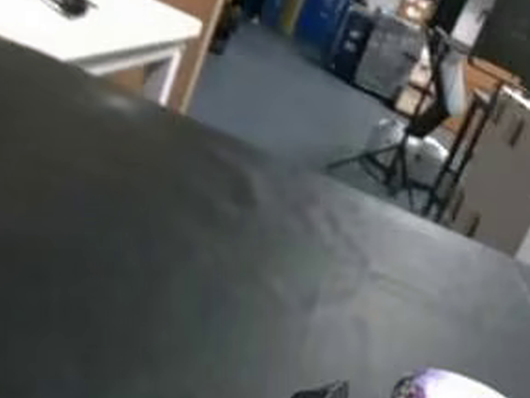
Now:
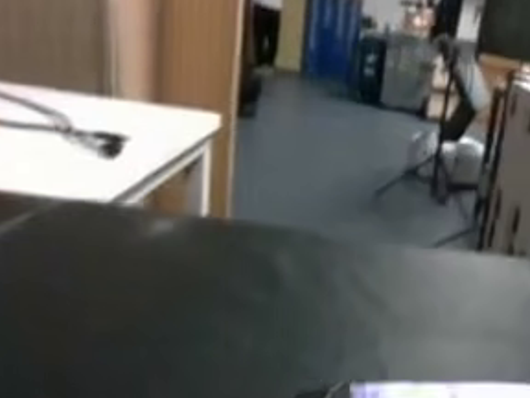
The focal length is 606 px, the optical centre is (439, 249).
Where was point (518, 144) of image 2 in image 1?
[494, 153]
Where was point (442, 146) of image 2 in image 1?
[407, 139]
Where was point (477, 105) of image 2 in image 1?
[452, 109]
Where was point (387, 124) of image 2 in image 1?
[354, 103]
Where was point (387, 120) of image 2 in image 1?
[355, 99]
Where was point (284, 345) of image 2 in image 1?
[247, 270]
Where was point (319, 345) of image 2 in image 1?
[289, 282]
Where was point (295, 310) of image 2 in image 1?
[264, 236]
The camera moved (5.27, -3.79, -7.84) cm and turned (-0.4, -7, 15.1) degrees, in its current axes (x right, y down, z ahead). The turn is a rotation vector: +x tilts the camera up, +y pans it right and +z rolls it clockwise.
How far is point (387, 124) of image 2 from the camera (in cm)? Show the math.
Same point in image 1: (354, 103)
Lens distortion: small
Corrected for the turn = (354, 103) rotated by (0.4, 7, -15.1) degrees = (393, 118)
Shift in x = 393 - 387 = 6 px, too small to triangulate
Estimated depth ≈ 557.2 cm
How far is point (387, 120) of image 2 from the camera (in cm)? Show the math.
Same point in image 1: (355, 99)
Lens distortion: small
Corrected for the turn = (355, 99) rotated by (0.4, 7, -15.1) degrees = (392, 114)
Shift in y = 114 - 120 = -6 px, too small to triangulate
Estimated depth ≈ 576.2 cm
